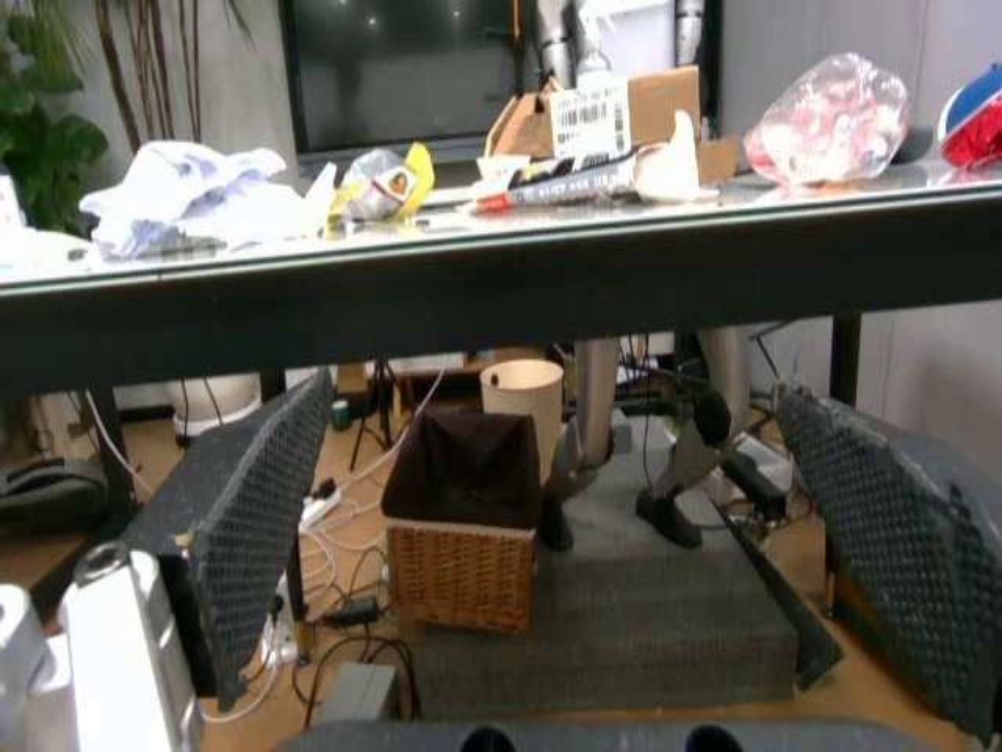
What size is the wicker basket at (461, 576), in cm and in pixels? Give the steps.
Physical size ≈ 28.9 cm
Edges: (390, 570), (531, 582)
Size in pixels = sqrt((531 - 390)^2 + (582 - 570)^2) = 142 px
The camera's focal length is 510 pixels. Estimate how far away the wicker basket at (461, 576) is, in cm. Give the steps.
Depth = focal length * physical size / size in pixels = 510 * 28.9 / 142 = 103.8 cm
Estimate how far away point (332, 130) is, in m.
2.41
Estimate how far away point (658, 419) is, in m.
1.98
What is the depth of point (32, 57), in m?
2.12
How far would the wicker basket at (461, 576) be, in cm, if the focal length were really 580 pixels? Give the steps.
Depth = focal length * physical size / size in pixels = 580 * 28.9 / 142 = 118.0 cm
